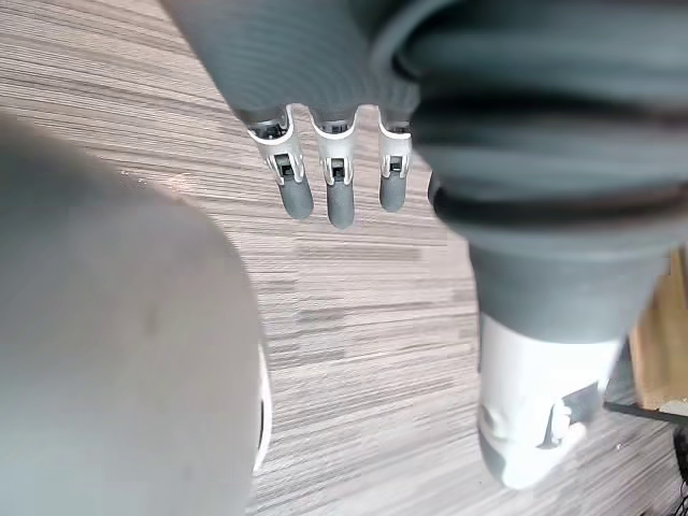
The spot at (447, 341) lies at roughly 0.80 m from the camera.
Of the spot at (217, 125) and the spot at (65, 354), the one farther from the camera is the spot at (217, 125).
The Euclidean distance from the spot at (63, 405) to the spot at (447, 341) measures 0.80 m.
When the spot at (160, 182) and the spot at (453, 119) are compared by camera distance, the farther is the spot at (160, 182).
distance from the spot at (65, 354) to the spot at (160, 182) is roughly 0.51 m
